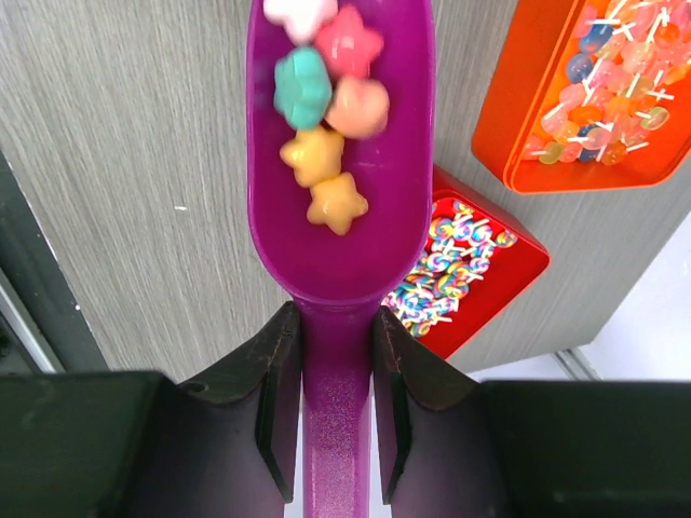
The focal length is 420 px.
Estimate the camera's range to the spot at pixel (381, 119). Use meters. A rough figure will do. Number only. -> 0.13
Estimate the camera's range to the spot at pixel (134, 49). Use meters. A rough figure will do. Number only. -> 0.24
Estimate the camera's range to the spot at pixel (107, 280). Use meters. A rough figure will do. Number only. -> 0.34
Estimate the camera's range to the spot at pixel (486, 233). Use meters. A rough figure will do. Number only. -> 0.43
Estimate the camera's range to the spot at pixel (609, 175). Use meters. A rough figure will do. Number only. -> 0.39
